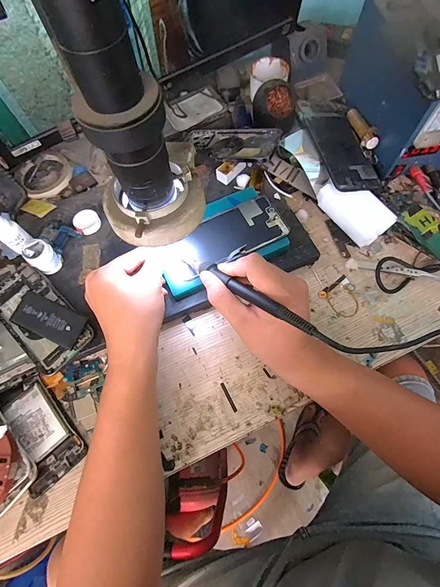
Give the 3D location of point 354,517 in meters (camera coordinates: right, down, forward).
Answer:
(0.223, 0.372, 0.495)

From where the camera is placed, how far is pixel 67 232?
0.421 m

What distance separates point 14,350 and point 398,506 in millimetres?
615

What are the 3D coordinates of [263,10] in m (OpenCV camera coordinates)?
(0.065, -0.426, 0.450)

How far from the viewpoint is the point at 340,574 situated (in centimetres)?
32.3

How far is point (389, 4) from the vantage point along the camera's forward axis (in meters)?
0.400

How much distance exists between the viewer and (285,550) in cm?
47.0

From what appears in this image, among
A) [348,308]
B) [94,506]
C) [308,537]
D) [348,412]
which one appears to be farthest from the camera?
[308,537]

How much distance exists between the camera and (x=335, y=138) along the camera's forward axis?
0.444 meters

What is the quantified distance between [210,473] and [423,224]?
0.705 metres

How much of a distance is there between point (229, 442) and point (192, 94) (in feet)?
1.822

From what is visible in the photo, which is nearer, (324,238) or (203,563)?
(324,238)

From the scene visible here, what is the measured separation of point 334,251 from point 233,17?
14.52 inches

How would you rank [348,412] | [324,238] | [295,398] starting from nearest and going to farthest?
[348,412]
[295,398]
[324,238]

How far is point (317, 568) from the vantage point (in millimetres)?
369

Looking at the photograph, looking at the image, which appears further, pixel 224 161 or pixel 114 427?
pixel 224 161

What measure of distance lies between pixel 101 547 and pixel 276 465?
0.841m

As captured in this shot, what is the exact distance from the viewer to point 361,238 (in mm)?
404

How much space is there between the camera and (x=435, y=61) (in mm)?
322

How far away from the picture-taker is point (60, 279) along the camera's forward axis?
1.308ft

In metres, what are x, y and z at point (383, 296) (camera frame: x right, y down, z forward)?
(0.213, 0.003, 0.391)

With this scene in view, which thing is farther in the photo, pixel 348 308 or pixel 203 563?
pixel 203 563

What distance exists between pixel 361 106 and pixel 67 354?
563 millimetres
